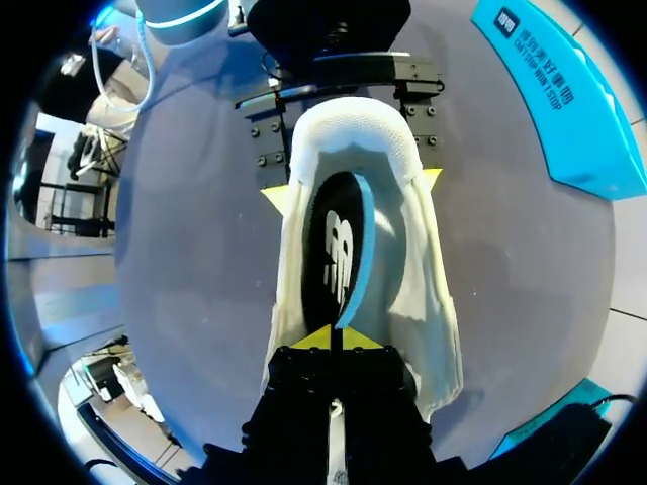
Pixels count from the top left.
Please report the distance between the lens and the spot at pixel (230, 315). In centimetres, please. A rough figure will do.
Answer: It's 19 cm away.
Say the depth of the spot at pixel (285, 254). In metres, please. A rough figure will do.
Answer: Roughly 0.10 m.
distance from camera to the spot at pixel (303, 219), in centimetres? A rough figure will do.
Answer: Its depth is about 10 cm.
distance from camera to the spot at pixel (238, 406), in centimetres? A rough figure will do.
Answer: It's 19 cm away.
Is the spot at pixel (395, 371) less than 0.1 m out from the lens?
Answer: yes
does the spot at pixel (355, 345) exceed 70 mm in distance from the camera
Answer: yes
